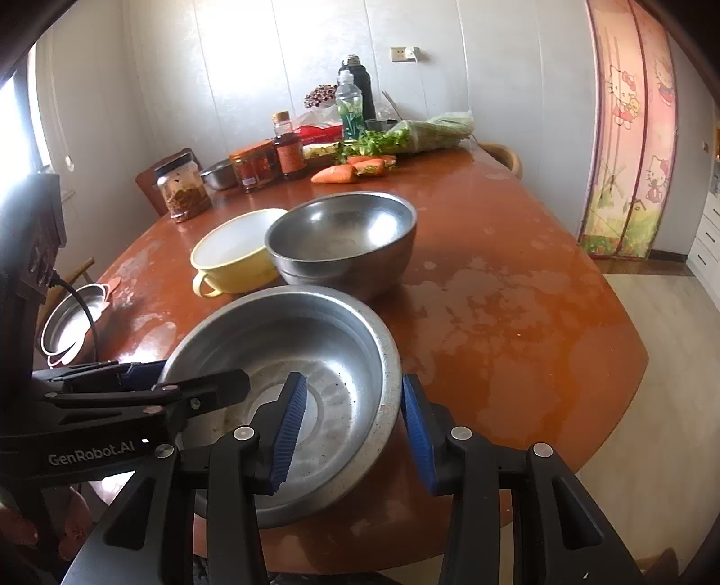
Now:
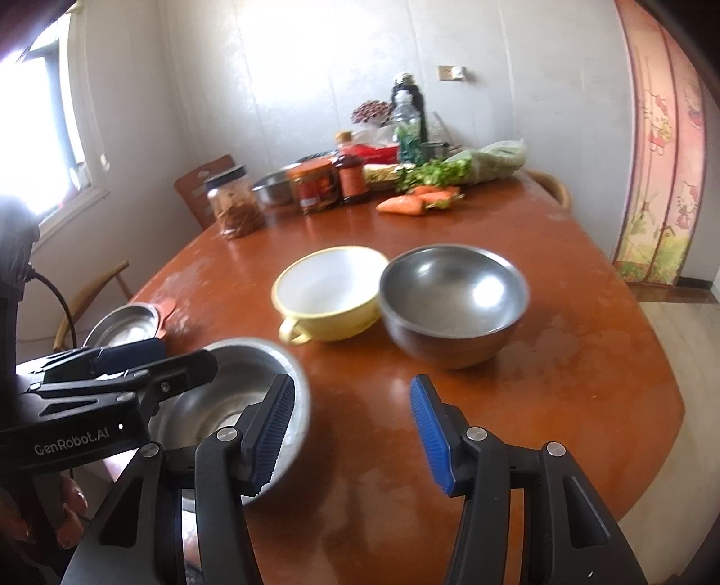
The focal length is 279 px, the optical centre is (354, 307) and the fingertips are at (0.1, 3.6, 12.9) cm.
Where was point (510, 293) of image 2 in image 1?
[397, 222]
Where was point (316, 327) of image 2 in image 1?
[222, 278]
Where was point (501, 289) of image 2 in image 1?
[390, 220]
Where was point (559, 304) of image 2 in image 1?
[483, 248]
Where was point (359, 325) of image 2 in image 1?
[261, 274]
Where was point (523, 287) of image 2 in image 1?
[413, 215]
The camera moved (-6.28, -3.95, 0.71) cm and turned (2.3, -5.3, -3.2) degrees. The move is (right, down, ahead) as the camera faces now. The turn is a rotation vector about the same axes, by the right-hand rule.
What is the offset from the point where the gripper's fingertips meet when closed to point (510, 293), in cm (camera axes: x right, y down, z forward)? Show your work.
Match in image 1: (397, 222)
Lens distortion: too large to triangulate
Estimated depth: about 19.4 cm
Right of the camera: about 12.2 cm
Down from the camera: about -1.1 cm
Offset = (right, down, depth) - fingertips = (12.2, -1.1, 19.4) - (0.1, 3.6, 12.9) = (12.1, -4.7, 6.5) cm
Between the fingers? no
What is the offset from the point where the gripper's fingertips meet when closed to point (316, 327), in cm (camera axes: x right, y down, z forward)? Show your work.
Match in image 1: (222, 278)
Lens distortion: too large to triangulate
Estimated depth: about 22.9 cm
Right of the camera = (x - centre x) * depth / focal length = (316 - 354) * 22.9 / 279 = -3.1 cm
Down from the camera = (y - centre y) * depth / focal length = (327 - 307) * 22.9 / 279 = 1.6 cm
Offset = (right, down, depth) - fingertips = (-3.1, 1.6, 22.9) - (0.1, 3.6, 12.9) = (-3.2, -2.0, 10.0) cm
Between the fingers? no
